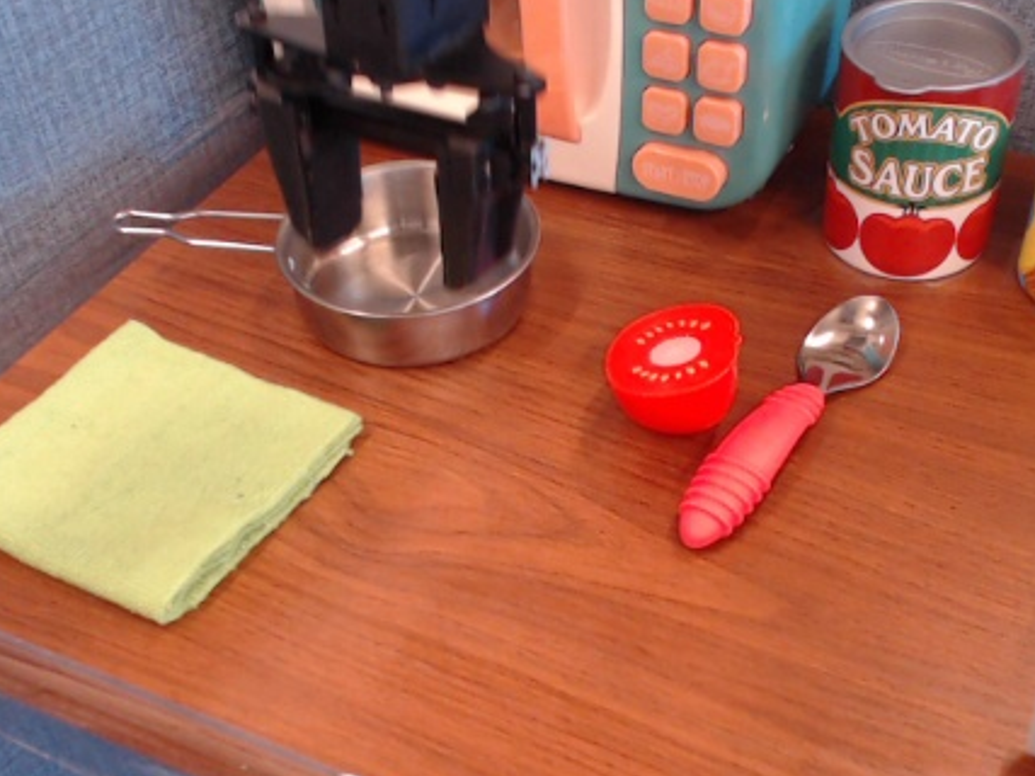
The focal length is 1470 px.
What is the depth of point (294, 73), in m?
0.44
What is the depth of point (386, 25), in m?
0.41
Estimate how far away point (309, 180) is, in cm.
45.4
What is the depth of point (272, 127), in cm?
44.5
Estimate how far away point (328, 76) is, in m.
0.45
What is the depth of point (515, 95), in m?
0.41
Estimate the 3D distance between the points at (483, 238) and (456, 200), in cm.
1.5
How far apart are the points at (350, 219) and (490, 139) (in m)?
0.08
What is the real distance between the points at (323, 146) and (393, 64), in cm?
5.2
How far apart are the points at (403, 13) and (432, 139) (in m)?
0.04
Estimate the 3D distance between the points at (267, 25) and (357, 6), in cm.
4.9
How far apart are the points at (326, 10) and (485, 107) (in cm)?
5.2
